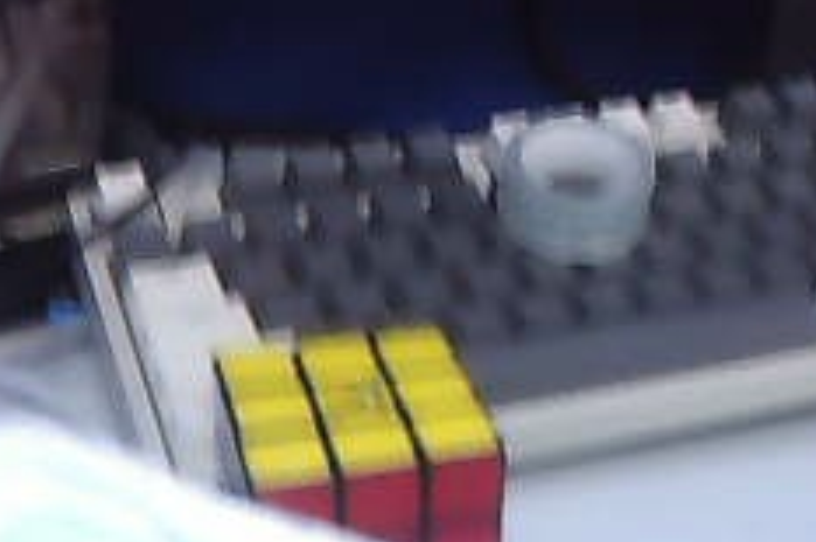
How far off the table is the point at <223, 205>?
Measured up from the table, the point at <223, 205> is at 0.040 m.
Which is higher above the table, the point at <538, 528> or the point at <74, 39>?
The one that's higher is the point at <74, 39>.
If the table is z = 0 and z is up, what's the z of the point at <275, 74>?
Measured up from the table, the point at <275, 74> is at 0.024 m.
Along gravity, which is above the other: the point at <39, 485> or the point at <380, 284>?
The one that's higher is the point at <39, 485>.
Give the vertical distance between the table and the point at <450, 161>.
Measured up from the table, the point at <450, 161> is at 0.045 m.
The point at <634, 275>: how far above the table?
The point at <634, 275> is 0.037 m above the table.
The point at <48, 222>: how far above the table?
Measured up from the table, the point at <48, 222> is at 0.025 m.
